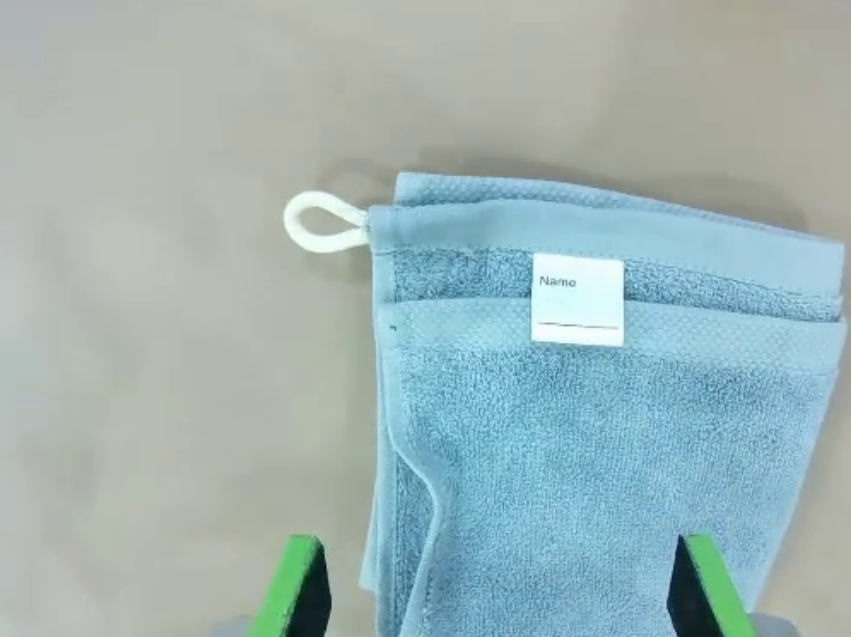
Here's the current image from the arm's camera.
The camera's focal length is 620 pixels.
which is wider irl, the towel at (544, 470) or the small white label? towel
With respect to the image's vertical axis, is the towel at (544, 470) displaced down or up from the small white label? down
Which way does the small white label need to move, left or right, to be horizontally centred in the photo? left
